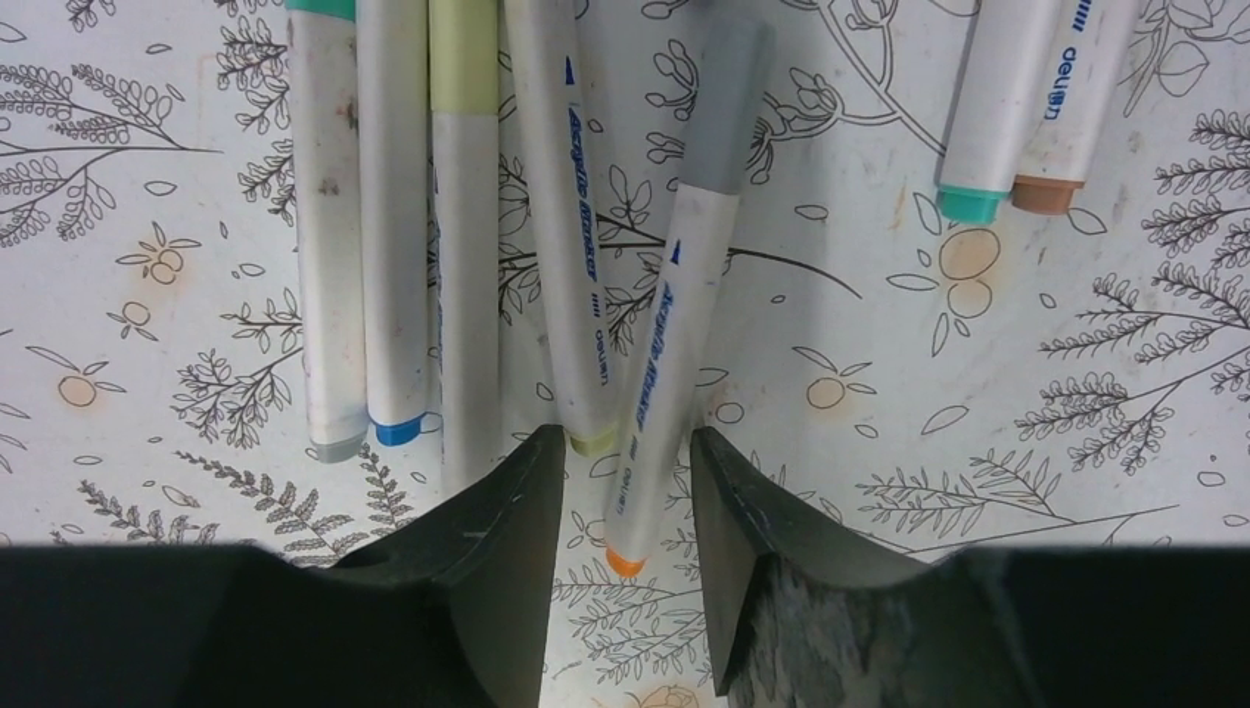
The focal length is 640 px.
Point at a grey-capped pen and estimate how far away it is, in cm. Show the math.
Pixel: (669, 338)
Opposite edges: (656, 291), (715, 305)
Size in pixels = √((715 - 656)² + (305 - 291)²) = 61 px
Physical size ≈ 1.3 cm
Distance from the camera = focal length × physical size / size in pixels = 640 × 1.3 / 61 = 13.6 cm
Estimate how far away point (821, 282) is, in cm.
13.8
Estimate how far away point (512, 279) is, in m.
0.139
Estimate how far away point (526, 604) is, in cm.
9.4
